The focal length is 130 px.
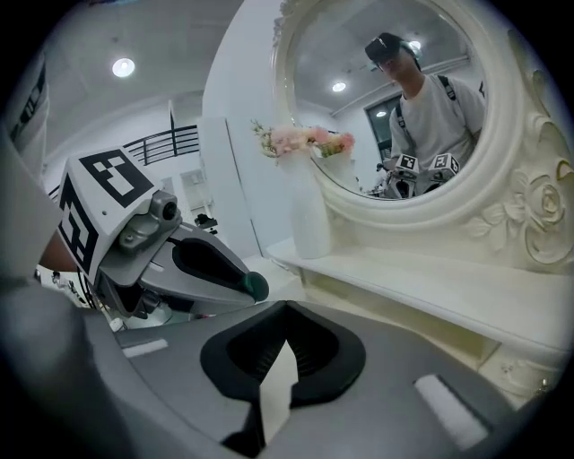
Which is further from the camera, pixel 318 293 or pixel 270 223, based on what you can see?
pixel 270 223

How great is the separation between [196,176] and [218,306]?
419.5 cm

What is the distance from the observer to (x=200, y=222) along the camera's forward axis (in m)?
2.494

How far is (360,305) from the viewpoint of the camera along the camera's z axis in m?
0.236

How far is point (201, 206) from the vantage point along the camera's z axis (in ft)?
11.400

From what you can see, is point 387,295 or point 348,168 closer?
point 387,295

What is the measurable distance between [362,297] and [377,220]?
0.539ft

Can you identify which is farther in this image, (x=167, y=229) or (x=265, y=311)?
(x=167, y=229)

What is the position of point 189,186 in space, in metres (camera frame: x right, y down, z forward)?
(-2.752, -1.333, 3.276)

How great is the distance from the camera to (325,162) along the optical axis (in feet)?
1.167

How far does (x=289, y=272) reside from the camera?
29.6 centimetres

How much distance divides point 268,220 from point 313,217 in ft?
1.822

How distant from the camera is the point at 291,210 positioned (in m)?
0.310

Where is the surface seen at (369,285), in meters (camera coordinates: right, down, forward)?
(0.121, 0.078, 0.174)

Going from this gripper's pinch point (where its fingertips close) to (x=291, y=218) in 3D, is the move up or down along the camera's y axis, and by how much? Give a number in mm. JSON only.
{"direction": "up", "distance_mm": 87}

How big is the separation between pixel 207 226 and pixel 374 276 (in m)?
2.806

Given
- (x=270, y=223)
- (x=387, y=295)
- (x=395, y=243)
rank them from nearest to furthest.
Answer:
(x=387, y=295) < (x=395, y=243) < (x=270, y=223)

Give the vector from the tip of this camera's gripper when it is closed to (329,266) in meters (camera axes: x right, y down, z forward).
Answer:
(0.091, 0.013, 0.147)

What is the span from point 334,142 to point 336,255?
0.963 ft

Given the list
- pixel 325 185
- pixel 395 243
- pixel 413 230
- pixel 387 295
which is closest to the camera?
pixel 387 295

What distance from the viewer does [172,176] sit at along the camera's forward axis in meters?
2.577

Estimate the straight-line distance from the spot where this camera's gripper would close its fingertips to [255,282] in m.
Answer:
0.032

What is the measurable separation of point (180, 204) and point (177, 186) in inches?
18.83

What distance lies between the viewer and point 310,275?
0.351 m

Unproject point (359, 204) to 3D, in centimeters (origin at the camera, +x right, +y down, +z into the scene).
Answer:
(14.8, -5.7, 25.3)

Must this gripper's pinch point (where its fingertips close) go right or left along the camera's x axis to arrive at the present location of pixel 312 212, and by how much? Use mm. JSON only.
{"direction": "right", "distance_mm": 63}

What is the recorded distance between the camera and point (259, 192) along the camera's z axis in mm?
797
